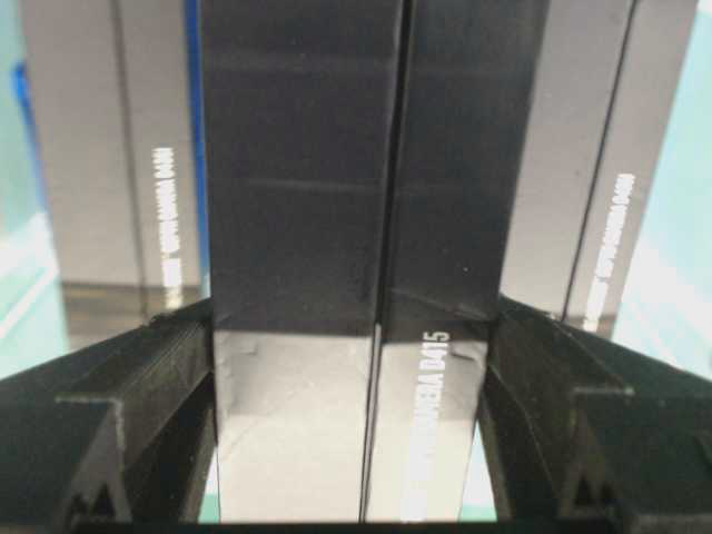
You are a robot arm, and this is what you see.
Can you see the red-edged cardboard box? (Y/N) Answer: N.
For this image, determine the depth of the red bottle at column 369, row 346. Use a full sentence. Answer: This image doesn't seem to have a red bottle in it.
Where in the image do you see any box, and how far from the camera (in millimeters)? Answer: column 357, row 221, 123 mm
